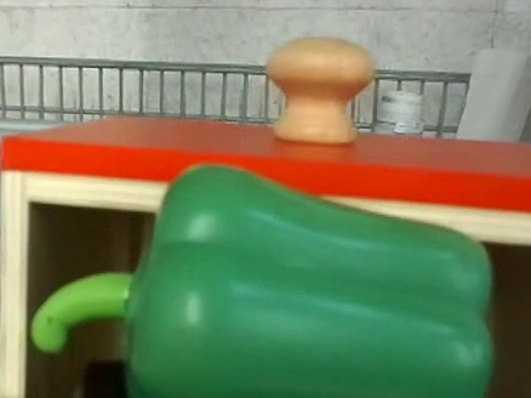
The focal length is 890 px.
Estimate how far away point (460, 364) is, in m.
0.136
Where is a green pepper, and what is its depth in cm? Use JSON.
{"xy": [303, 302], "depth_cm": 13.5}
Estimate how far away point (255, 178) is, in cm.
14.9
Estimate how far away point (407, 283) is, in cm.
14.2
